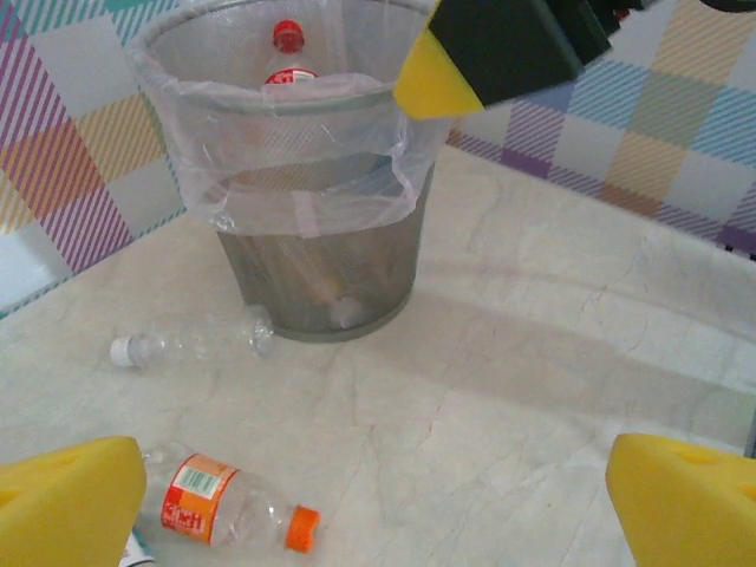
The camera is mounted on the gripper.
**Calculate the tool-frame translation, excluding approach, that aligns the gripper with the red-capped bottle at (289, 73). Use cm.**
7.4 cm to the left and 6.1 cm up to line up with the red-capped bottle at (289, 73).

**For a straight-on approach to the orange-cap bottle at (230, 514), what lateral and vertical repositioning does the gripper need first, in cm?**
The move is 10.3 cm to the left and 22.7 cm down.

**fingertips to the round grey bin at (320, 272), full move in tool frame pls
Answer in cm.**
Measured from the fingertips in gripper coordinates, the round grey bin at (320, 272) lies 4.6 cm to the left, 10.3 cm down and 31.8 cm forward.

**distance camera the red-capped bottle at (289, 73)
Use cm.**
Maybe 42.0 cm.

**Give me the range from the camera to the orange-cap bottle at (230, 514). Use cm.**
Depth: 33.8 cm.

